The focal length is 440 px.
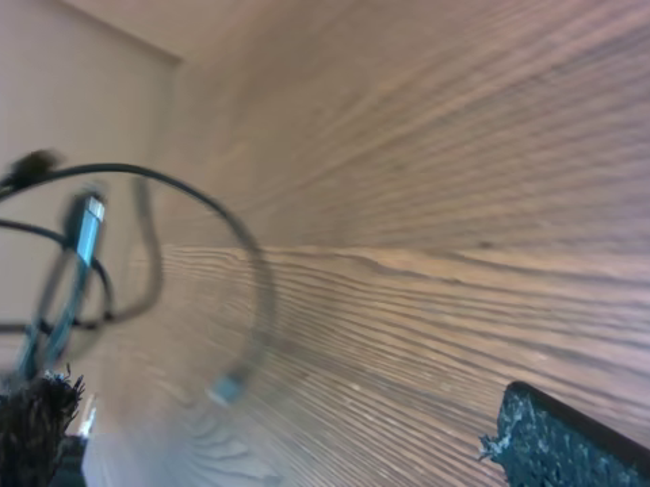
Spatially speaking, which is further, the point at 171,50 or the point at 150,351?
the point at 171,50

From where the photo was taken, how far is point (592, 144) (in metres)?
0.19

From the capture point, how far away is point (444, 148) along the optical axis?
0.820 feet

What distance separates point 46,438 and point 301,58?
16.00 inches

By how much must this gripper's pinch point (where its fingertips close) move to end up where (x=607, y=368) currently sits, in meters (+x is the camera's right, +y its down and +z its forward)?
(0.109, 0.010, 0.071)

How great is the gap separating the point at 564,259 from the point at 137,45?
931mm

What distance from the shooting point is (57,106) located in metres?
0.79

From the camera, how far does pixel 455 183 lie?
0.24 meters

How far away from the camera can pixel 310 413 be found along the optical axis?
29.2 cm

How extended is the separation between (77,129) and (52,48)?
0.15 m

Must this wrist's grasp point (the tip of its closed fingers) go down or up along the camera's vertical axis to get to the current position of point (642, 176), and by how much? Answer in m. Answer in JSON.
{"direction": "up", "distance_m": 0.059}

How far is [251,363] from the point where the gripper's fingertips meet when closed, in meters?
0.29

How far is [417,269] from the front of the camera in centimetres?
24.6

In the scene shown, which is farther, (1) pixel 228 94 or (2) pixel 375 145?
(1) pixel 228 94

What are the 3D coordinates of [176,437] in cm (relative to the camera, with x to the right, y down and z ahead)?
(-16.0, 20.9, 46.1)

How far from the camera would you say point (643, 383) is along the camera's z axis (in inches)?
6.16

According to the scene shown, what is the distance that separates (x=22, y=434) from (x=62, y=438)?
15mm

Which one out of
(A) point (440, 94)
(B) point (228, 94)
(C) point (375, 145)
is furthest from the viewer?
(B) point (228, 94)

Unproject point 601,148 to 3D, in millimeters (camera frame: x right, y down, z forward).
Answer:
(110, -38, 184)

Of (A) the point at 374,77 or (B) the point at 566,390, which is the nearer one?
(B) the point at 566,390

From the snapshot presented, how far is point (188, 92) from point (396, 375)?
66.9 cm

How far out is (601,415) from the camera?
6.44 inches

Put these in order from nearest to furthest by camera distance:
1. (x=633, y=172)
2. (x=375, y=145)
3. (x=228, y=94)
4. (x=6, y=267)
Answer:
(x=633, y=172), (x=375, y=145), (x=228, y=94), (x=6, y=267)

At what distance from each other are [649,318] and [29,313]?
2.932 feet

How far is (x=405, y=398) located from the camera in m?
0.23

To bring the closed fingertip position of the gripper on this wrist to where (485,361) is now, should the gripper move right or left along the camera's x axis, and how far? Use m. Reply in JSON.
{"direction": "right", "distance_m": 0.080}

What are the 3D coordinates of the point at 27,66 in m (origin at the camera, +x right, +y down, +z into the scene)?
(-0.547, -0.326, 0.758)
